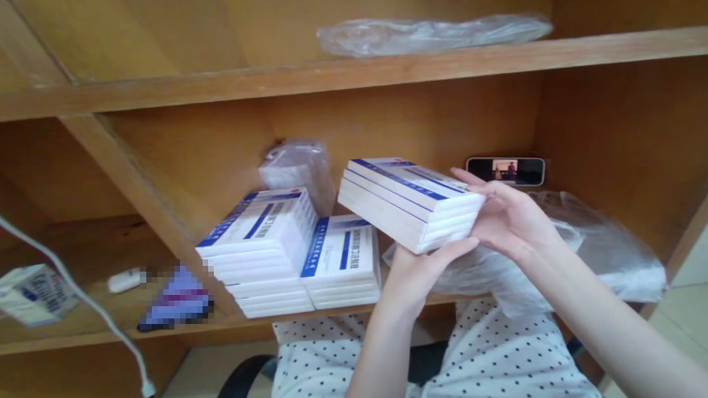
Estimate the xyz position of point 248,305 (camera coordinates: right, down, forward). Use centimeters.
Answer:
(-11.6, 15.9, 38.2)

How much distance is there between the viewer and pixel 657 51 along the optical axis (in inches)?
7.18

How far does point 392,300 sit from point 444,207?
0.370ft

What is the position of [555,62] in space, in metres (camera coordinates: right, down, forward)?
(0.143, -0.129, 0.191)

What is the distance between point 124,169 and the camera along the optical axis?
0.264m

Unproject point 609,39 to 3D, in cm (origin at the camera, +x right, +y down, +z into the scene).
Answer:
(17.8, -14.7, 18.0)

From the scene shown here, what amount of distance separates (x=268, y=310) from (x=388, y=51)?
0.397 meters

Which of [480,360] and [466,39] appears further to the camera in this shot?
[480,360]

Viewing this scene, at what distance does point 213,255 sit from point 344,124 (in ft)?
1.292

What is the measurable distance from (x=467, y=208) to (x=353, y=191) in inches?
5.05

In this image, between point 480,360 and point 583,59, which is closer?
point 583,59

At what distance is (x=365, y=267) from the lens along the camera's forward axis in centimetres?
34.6

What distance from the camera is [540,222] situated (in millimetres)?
257

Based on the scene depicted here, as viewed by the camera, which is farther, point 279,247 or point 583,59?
point 279,247

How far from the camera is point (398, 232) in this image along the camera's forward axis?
0.296 meters

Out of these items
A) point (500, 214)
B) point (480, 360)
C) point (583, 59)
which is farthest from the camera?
point (480, 360)

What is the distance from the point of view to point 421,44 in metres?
0.277

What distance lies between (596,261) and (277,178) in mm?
475

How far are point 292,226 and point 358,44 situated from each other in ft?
0.841

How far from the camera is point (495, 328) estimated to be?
1.519 feet

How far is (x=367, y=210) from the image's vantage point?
332mm

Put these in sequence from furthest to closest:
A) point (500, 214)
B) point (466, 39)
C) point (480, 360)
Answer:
point (480, 360) > point (500, 214) > point (466, 39)

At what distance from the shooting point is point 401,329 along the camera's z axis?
0.267 metres
